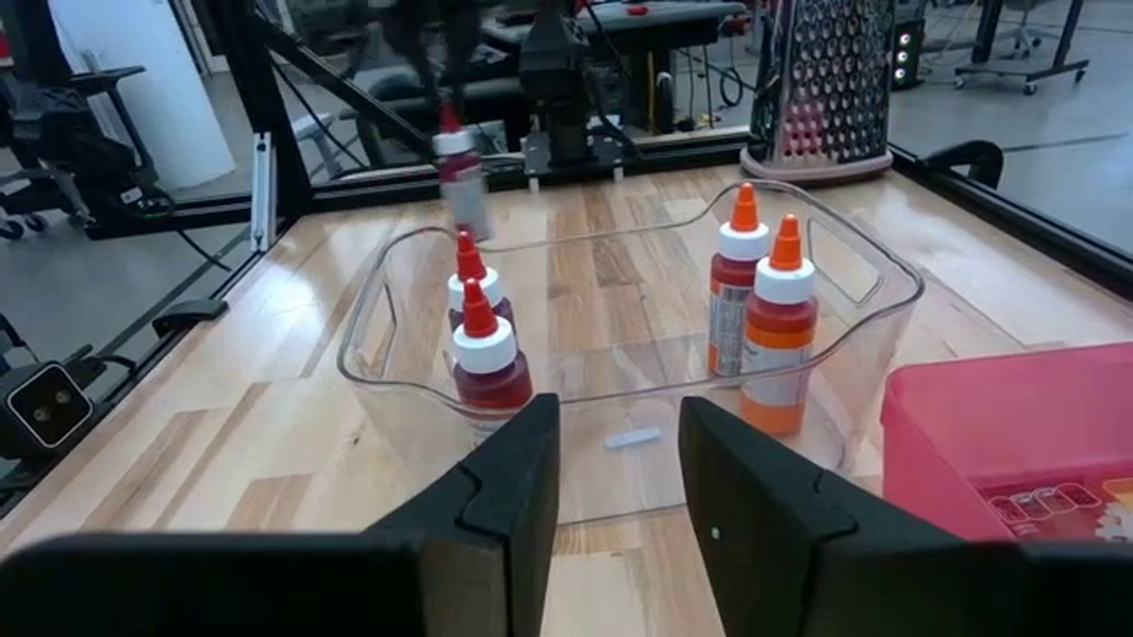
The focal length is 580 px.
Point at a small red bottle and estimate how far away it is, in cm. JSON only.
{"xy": [489, 374], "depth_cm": 25.5}
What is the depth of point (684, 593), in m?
0.248
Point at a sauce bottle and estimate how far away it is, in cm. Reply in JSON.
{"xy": [781, 321], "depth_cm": 27.8}
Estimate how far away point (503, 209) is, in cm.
69.2
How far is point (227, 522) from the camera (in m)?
0.309
